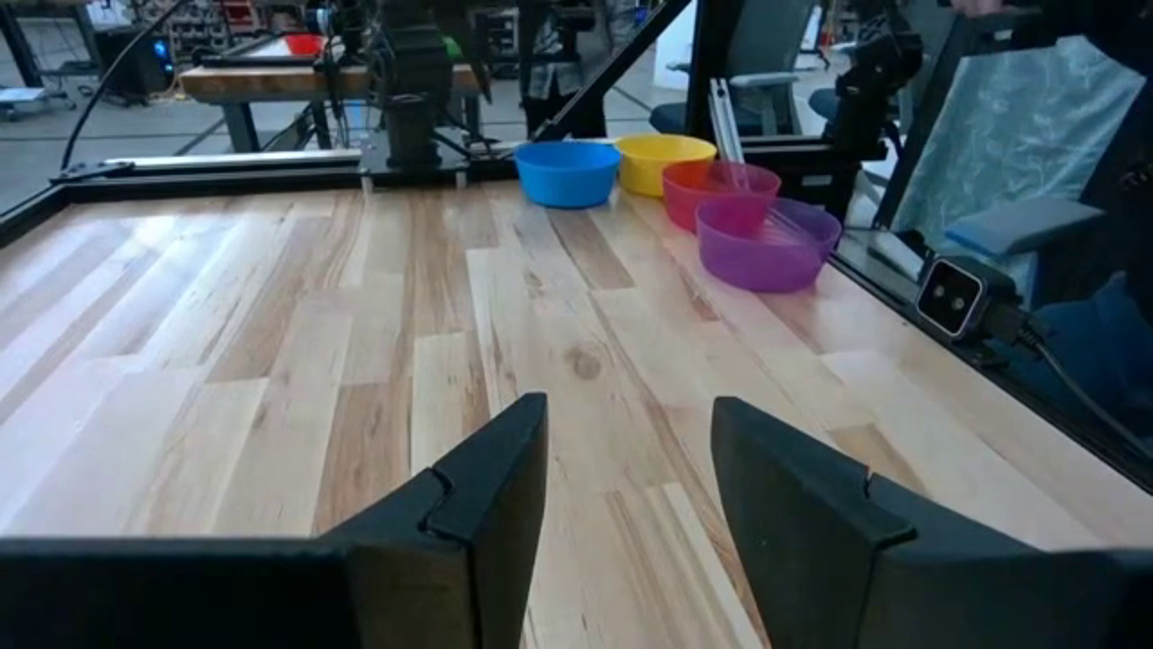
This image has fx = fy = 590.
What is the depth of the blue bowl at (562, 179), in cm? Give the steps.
Real span: about 10.6 cm
Edges: (519, 174), (615, 174)
Span in pixels = 615 - 519 = 96 px
Distance = focal length * real span / span in pixels = 590 * 10.6 / 96 = 65.1 cm
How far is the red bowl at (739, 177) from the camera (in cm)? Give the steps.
Real span: about 11.3 cm
Edges: (664, 199), (779, 187)
Span in pixels = sqrt((779 - 664)^2 + (199 - 187)^2) = 116 px
Distance = focal length * real span / span in pixels = 590 * 11.3 / 116 = 57.5 cm
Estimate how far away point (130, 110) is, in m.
3.035
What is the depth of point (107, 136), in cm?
257.6
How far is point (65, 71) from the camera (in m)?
3.387
